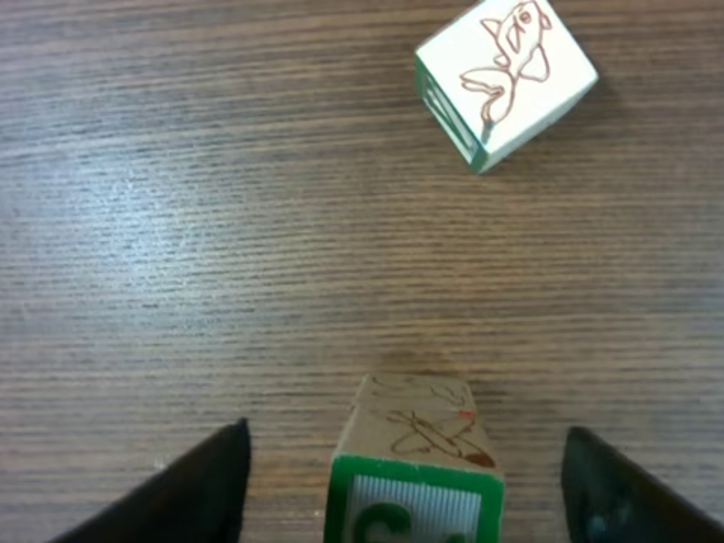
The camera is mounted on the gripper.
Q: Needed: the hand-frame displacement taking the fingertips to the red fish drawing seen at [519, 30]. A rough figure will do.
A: 25 mm right; 75 mm up; 50 mm forward
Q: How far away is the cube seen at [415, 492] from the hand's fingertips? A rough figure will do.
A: About 12 mm
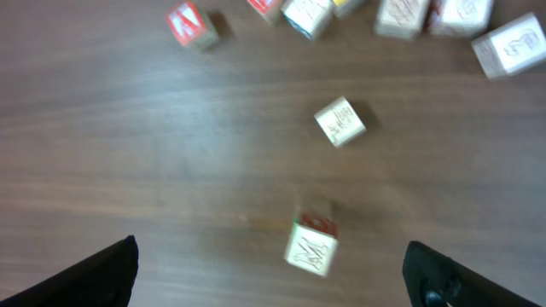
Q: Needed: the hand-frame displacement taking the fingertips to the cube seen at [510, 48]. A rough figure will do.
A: 177 mm right; 57 mm up; 147 mm forward
